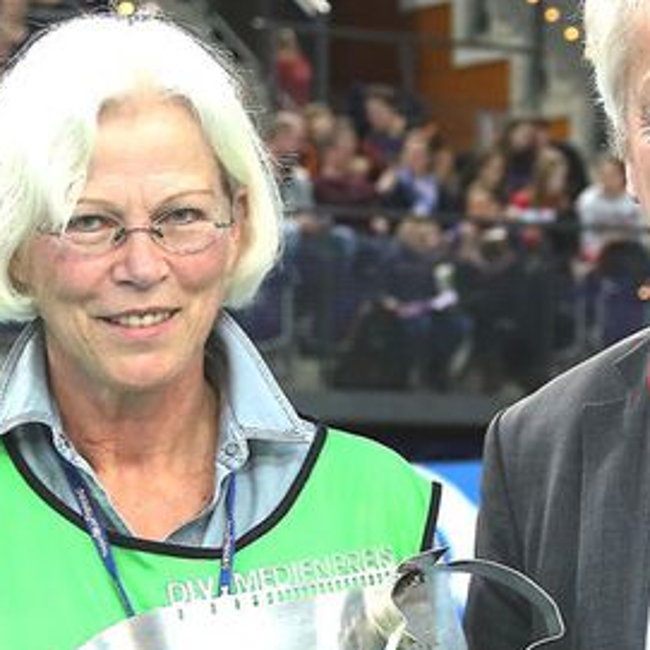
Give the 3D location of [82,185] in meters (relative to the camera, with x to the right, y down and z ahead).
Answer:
(-0.30, -0.17, 2.86)

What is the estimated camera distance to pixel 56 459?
2950 millimetres

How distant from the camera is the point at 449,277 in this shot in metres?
13.4

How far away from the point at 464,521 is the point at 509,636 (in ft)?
11.7

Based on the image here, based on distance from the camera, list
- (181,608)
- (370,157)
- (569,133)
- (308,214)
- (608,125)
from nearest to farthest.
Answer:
(181,608), (608,125), (308,214), (370,157), (569,133)

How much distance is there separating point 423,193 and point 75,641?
1263cm

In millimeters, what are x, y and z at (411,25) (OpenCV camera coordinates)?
(811, -2834, 21855)

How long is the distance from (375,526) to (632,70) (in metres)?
0.73

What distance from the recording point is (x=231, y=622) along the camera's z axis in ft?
9.25

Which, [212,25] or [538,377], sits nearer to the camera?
[538,377]

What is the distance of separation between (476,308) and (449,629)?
10464 mm

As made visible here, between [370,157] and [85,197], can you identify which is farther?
[370,157]

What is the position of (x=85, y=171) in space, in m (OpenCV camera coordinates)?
(-0.30, -0.19, 2.86)

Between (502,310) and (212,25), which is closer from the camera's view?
(502,310)

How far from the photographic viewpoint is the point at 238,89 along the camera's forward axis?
3.06 metres

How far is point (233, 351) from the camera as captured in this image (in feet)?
10.2

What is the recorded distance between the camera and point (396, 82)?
19577 mm

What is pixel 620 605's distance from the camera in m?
3.09

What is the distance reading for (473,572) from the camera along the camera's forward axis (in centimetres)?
294

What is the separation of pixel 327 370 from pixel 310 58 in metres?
5.41

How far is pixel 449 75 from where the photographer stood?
19.8 meters

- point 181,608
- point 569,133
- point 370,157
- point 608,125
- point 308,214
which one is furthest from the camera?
point 569,133

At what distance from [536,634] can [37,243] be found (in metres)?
0.92
